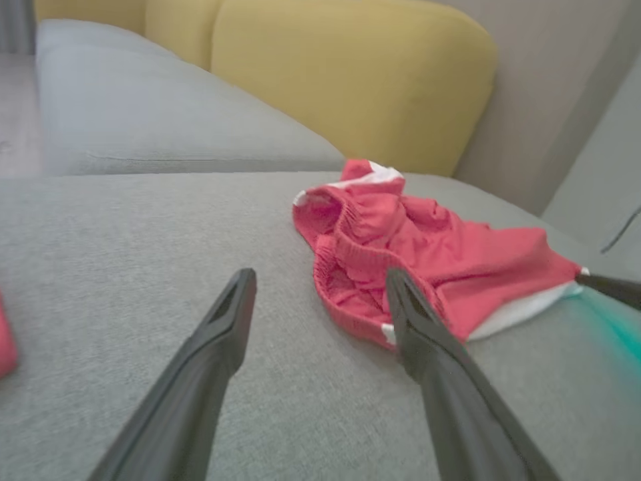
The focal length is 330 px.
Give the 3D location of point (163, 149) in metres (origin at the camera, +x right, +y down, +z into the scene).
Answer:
(-0.245, -0.143, 0.512)

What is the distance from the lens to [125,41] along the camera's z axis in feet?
4.880

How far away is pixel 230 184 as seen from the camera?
36.3cm

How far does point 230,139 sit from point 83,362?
20.26 inches

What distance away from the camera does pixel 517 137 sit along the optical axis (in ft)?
2.653

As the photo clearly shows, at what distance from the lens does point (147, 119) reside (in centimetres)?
55.4

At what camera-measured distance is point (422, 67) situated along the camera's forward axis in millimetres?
675

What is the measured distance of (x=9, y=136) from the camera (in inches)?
46.54

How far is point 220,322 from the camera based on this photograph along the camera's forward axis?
7.9cm

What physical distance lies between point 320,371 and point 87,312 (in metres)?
0.130

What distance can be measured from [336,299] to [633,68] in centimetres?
109.8

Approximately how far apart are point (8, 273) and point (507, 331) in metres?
0.337

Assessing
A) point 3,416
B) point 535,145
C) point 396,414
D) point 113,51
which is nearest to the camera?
point 3,416

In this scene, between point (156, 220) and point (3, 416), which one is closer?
point (3, 416)

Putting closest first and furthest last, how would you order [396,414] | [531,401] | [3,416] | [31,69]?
[3,416] < [396,414] < [531,401] < [31,69]

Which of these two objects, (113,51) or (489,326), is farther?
(113,51)

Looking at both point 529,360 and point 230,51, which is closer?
point 529,360

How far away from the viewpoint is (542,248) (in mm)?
317

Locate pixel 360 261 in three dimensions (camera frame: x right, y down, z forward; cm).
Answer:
(2.7, 1.4, 21.8)

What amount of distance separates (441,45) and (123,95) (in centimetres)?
63.9

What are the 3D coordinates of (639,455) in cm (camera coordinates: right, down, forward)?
(21.2, 14.3, 19.7)

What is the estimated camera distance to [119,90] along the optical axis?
66.8cm

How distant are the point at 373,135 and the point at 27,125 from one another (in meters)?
1.446
